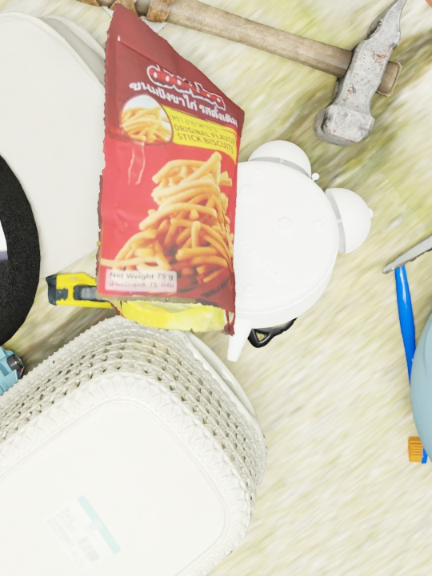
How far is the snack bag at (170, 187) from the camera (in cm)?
51.1
